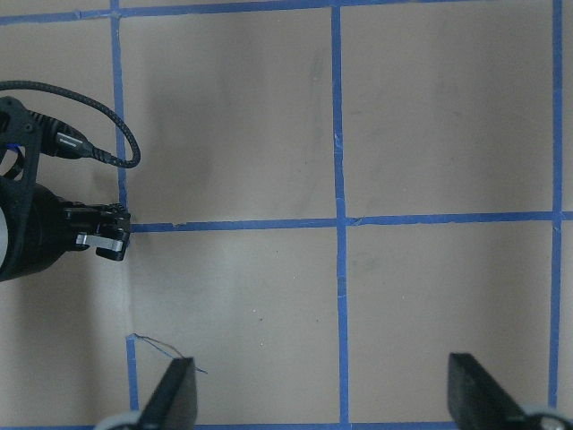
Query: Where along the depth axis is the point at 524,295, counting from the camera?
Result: 46.7 cm.
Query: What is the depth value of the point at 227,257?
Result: 47.5 cm.
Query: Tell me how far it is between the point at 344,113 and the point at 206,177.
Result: 16.9 cm.
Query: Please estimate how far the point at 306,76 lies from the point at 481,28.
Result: 19.4 cm.
